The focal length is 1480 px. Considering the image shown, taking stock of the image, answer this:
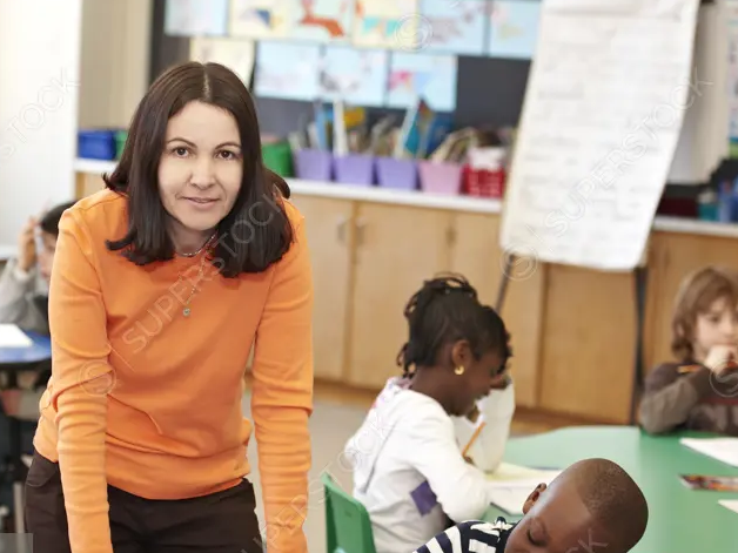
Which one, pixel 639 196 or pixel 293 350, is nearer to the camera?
pixel 293 350

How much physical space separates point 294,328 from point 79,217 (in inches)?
13.0

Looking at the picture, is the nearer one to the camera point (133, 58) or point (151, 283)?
point (151, 283)

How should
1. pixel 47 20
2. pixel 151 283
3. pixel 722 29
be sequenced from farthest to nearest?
1. pixel 47 20
2. pixel 722 29
3. pixel 151 283

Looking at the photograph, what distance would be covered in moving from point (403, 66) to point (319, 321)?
1226 mm

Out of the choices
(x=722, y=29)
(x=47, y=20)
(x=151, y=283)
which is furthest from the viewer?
(x=47, y=20)

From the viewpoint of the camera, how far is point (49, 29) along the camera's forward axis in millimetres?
6628

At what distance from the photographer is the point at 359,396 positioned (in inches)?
259

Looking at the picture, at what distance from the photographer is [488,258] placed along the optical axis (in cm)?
625

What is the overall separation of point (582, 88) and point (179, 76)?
3985mm

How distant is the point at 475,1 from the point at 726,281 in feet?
10.7

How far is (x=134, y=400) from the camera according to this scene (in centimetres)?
195

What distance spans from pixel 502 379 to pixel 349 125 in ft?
12.0

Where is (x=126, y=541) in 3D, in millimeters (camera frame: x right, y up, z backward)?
(-333, -365, -2011)

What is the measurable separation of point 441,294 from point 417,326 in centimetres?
8

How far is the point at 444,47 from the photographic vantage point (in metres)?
6.69

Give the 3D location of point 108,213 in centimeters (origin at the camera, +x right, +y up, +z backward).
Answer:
(-33, 8, -188)

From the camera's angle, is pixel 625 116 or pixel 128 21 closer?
pixel 625 116

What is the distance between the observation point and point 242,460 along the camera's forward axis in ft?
6.90

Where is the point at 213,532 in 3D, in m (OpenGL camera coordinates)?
(-0.22, -0.36, -2.03)

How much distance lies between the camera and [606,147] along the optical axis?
18.4 ft

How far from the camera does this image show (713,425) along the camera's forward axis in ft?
11.6

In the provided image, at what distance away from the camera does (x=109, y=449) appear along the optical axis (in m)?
1.99
